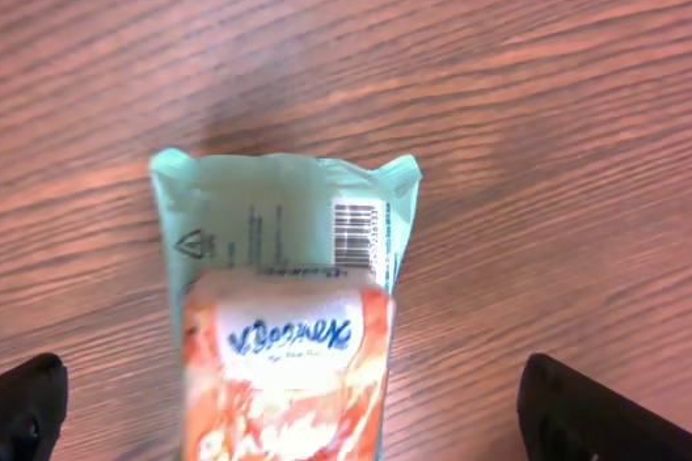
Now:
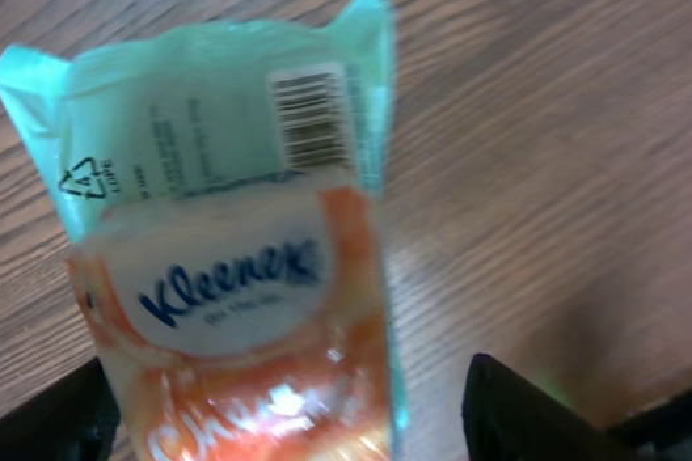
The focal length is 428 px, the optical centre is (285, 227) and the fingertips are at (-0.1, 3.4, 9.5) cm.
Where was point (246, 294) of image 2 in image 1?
[300, 348]
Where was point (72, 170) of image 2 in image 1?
[186, 236]
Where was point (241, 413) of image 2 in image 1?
[271, 434]
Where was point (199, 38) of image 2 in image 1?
[289, 164]
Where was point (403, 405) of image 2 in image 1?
out of view
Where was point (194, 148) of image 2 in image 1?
[274, 239]
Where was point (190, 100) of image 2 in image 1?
[278, 206]
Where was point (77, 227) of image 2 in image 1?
[177, 275]
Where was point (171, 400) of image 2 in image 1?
[227, 413]
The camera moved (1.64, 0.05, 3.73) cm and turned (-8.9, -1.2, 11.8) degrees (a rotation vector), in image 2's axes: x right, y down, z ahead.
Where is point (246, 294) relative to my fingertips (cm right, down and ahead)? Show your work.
In image 1: (300, 348)
Lens distortion: small
With the camera's turn undone = (300, 348) rotated by (8.9, 1.2, -11.8) degrees = (325, 273)
Disparity in x = 325 - 246 = 79 px
Pixels from centre = 325 - 285 = 40 px
Depth = (focal length · move right - pixels from centre · move ahead) / disparity = (428 · 1.64 - 40 · 3.73) / 79 = (701.92 - 149.2) / 79 = 552.72 / 79 = 7.0 cm
Right of the camera = (x - centre x) · depth / focal length = (246 - 285) · 7.0 / 428 = -0.6 cm
Down from the camera = (y - centre y) · depth / focal length = (294 - 227) · 7.0 / 428 = 1.1 cm
From the fingertips = (right, down, depth) - fingertips = (-0.6, 1.1, 7.0) - (-0.1, 3.4, 9.5) = (-0.5, -2.3, -2.5) cm
Between the fingers? no
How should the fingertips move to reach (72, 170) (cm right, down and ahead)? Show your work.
In image 1: (186, 236)
Lens distortion: small
With the camera's turn undone = (186, 236) rotated by (8.9, 1.2, -11.8) degrees = (192, 189)
Disparity in x = 192 - 72 = 120 px
Pixels from centre = 192 - 285 = -93 px
Depth = (focal length · move right - pixels from centre · move ahead) / disparity = (428 · 1.64 - (-93) · 3.73) / 120 = (701.92 - (-346.89)) / 120 = 1048.81 / 120 = 8.7 cm
Right of the camera = (x - centre x) · depth / focal length = (72 - 285) · 8.7 / 428 = -4.3 cm
Down from the camera = (y - centre y) · depth / focal length = (170 - 227) · 8.7 / 428 = -1.2 cm
From the fingertips = (right, down, depth) - fingertips = (-4.3, -1.2, 8.7) - (-0.1, 3.4, 9.5) = (-4.2, -4.6, -0.8) cm
Between the fingers? no
